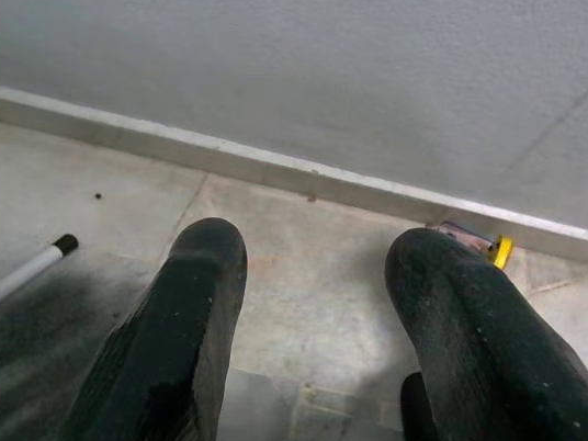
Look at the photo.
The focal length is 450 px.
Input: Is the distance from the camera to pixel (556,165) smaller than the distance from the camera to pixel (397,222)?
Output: yes
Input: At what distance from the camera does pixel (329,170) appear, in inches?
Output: 27.2 inches
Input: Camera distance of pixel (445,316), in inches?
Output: 2.9 inches
